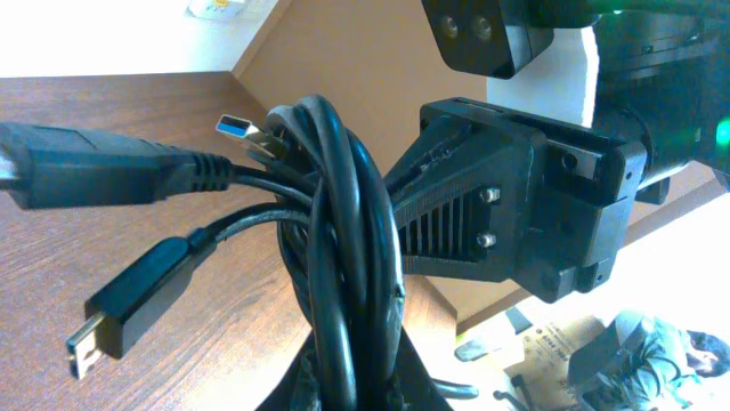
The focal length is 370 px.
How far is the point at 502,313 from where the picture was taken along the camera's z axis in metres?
0.850

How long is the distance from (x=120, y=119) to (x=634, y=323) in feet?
8.014

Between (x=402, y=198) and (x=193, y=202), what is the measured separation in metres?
0.489

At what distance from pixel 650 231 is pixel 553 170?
2.416ft

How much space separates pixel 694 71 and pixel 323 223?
0.722ft

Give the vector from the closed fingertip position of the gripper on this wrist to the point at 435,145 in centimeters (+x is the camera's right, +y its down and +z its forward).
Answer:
(3.0, -5.9, 6.1)

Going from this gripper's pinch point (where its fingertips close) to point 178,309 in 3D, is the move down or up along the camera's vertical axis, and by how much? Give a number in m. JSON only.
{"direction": "down", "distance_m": 0.087}

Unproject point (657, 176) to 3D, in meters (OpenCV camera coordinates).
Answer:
(0.152, -0.016, 0.191)

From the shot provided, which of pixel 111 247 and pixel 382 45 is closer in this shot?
pixel 111 247

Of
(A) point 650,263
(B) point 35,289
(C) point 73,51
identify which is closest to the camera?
(B) point 35,289

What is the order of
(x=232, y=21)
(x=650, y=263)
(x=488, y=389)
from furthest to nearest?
(x=488, y=389), (x=650, y=263), (x=232, y=21)

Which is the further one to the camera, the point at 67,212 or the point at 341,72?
the point at 341,72

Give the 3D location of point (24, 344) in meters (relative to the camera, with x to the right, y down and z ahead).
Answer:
(-0.295, 0.119, 0.317)

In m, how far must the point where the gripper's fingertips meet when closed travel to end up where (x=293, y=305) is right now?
0.486

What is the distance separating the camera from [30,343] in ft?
1.049

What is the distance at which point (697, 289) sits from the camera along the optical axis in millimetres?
2058

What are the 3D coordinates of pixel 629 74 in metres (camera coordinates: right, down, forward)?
(0.129, -0.065, 0.180)

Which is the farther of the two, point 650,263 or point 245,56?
point 650,263

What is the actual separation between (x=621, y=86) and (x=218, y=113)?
707 millimetres

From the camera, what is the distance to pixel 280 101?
0.879 m

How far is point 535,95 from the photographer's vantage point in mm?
161

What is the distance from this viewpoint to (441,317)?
0.840 m

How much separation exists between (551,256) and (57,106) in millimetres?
612

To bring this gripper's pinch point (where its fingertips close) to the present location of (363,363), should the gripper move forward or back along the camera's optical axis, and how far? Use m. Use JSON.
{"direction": "back", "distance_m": 0.031}

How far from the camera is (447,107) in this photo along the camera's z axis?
180mm

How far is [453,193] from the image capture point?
0.141 meters

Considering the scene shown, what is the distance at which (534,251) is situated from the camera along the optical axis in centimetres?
15.4
